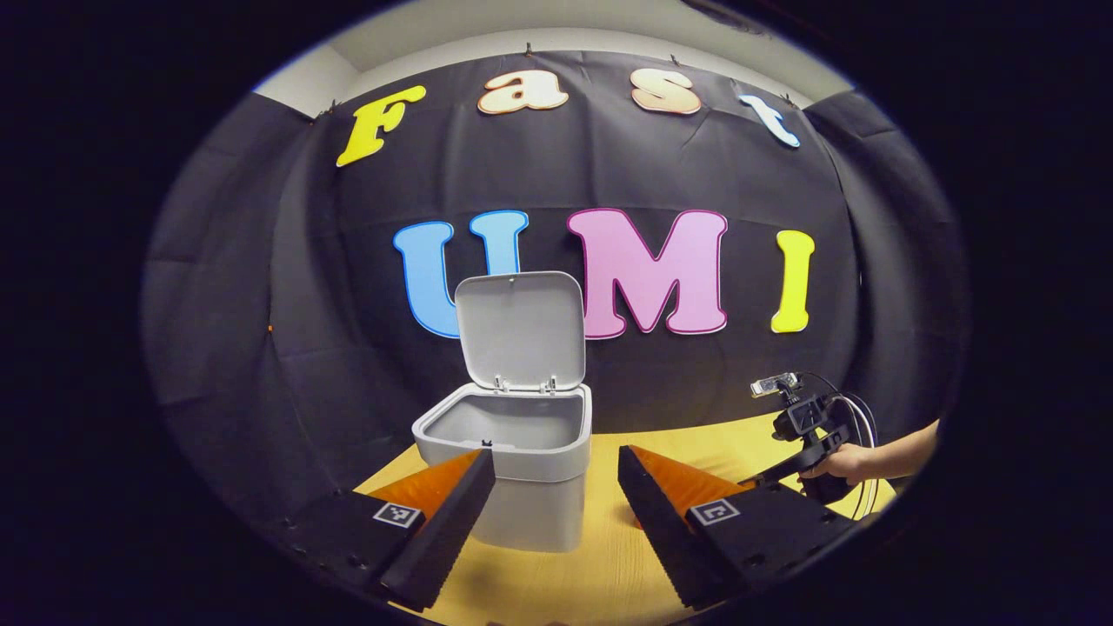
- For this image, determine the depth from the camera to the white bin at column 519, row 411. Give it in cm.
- The camera is 46.1 cm from the white bin at column 519, row 411.
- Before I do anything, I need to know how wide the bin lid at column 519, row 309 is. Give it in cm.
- Roughly 19.8 cm.
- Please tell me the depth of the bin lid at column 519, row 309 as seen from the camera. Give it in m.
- It's about 0.411 m away.
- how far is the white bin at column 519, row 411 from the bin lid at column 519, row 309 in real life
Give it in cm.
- It comes to 20.5 cm.
